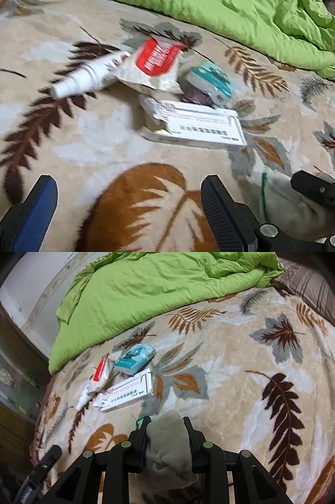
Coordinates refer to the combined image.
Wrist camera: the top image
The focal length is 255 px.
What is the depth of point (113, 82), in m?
0.268
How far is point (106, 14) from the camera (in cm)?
39.3
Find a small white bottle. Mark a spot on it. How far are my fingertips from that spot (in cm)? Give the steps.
Where the fingertips would meet: pixel (129, 178), depth ≈ 13.1 cm
Small white bottle: pixel (86, 79), depth ≈ 23.9 cm
Forward = object depth − fingertip depth = 23.9 − 13.1 = 10.8 cm
Right of the fingertips ≈ -4.2 cm
Down from the fingertips ≈ -6.6 cm
Distance = √(forward² + right² + down²) = √(10.8² + (-4.2)² + (-6.6)²) = 13.3 cm
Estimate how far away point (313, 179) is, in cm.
17.0
